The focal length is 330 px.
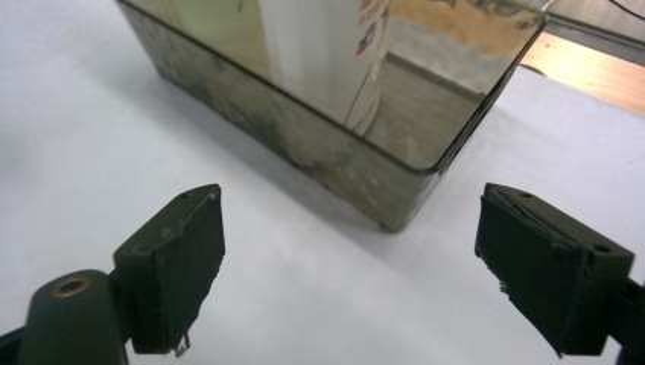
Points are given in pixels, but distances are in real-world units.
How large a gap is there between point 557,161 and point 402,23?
0.16 meters

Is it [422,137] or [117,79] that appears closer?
[422,137]

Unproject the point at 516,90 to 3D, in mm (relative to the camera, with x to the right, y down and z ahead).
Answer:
(162, -76, 274)

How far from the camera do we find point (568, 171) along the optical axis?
23.4cm

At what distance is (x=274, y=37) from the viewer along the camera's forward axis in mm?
163

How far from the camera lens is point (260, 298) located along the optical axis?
0.644ft

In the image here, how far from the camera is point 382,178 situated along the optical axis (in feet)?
0.56

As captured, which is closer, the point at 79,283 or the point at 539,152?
the point at 79,283

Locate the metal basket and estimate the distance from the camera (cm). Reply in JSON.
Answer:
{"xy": [343, 163], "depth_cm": 18.7}

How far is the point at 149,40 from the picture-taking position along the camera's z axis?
246 millimetres

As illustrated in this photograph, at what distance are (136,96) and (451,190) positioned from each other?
269 mm

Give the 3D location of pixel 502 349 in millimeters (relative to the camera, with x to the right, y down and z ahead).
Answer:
(99, 91, 179)

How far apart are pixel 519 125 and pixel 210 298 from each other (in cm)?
25.5

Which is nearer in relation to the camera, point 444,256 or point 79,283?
point 79,283

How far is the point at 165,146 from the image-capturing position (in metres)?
0.26

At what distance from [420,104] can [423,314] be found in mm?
162

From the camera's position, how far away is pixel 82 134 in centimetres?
26.6

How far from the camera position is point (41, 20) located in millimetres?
345
